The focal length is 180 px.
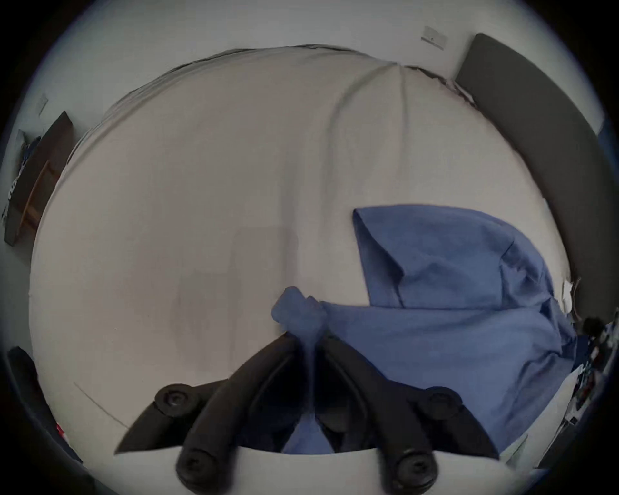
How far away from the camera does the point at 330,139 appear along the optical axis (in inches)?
7.74

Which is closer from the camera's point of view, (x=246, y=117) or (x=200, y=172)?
(x=200, y=172)

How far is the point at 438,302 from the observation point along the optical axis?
132mm

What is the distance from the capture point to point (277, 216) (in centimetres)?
15.4

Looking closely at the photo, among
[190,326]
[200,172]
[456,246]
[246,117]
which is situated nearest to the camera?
[190,326]

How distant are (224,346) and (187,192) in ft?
0.497

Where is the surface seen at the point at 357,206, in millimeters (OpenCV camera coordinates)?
(44, -39, 164)

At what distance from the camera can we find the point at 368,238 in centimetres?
15.6

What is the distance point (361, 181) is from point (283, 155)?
8.8 cm

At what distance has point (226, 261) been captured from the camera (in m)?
0.137

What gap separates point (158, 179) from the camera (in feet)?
0.536

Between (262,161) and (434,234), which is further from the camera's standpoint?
(262,161)

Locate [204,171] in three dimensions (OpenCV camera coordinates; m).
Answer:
(-0.116, -0.084, 0.168)

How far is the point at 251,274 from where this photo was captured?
5.34 inches

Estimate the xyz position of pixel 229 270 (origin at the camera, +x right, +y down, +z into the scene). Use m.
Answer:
(-0.063, 0.017, 0.135)

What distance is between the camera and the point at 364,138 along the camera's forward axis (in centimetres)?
20.4

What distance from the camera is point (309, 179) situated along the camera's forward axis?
0.561ft

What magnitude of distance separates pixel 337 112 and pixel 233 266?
0.253m

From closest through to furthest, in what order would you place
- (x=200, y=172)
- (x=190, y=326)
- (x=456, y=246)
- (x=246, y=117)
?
1. (x=190, y=326)
2. (x=456, y=246)
3. (x=200, y=172)
4. (x=246, y=117)

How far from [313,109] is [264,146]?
0.112 metres

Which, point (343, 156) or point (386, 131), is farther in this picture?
point (386, 131)

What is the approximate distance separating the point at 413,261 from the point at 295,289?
0.100m

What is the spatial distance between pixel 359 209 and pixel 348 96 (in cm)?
25.5
